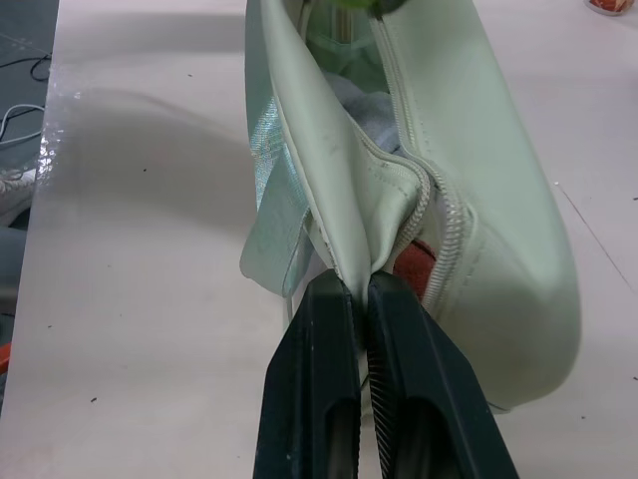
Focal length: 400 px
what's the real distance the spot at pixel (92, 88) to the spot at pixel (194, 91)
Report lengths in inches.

Straight-line distance, the spot at pixel (92, 88) to the spot at pixel (194, 91): 3.2 inches.

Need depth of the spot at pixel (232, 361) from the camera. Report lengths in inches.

The camera's distance to the spot at pixel (232, 361) comes out to 8.5 inches.

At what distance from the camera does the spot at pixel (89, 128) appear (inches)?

The spot at pixel (89, 128) has a depth from the camera of 11.5 inches.

